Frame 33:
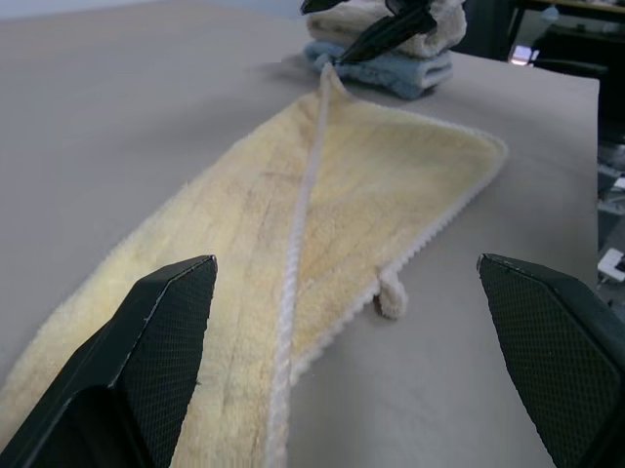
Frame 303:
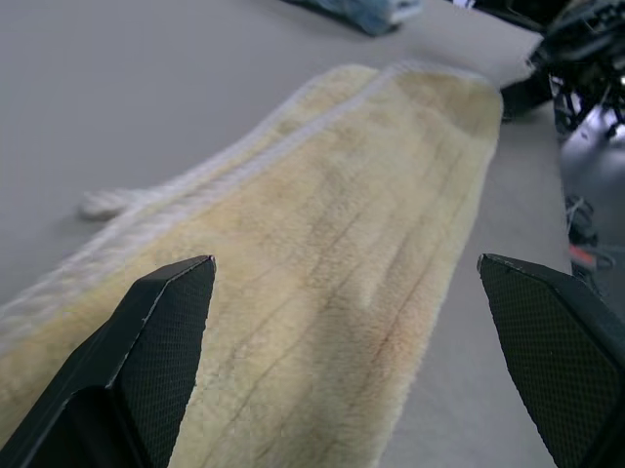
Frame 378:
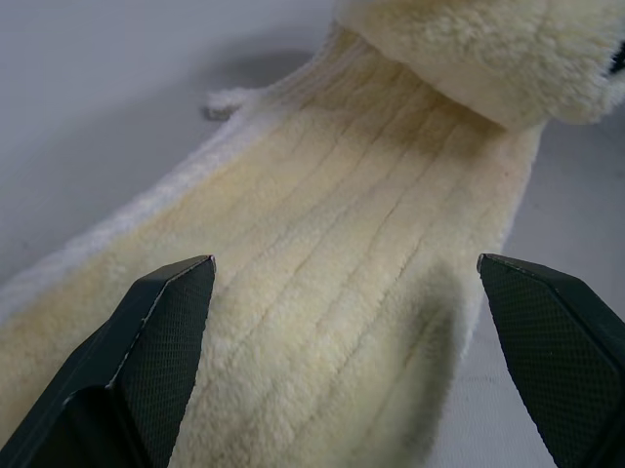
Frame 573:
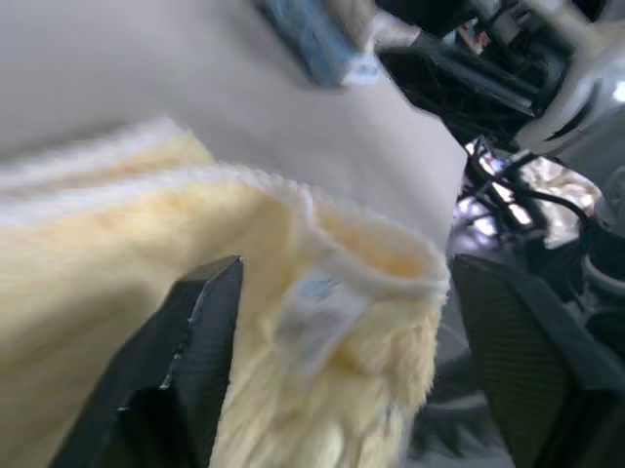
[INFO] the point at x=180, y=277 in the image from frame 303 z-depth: 8.0 cm.
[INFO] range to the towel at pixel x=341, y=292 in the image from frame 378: 10.7 cm.
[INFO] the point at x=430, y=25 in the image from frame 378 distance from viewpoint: 10.4 cm.
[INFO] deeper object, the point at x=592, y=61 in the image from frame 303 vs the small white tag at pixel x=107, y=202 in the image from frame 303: The point at x=592, y=61 in the image from frame 303.
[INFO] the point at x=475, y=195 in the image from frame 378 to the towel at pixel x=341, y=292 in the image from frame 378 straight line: 6.9 cm.
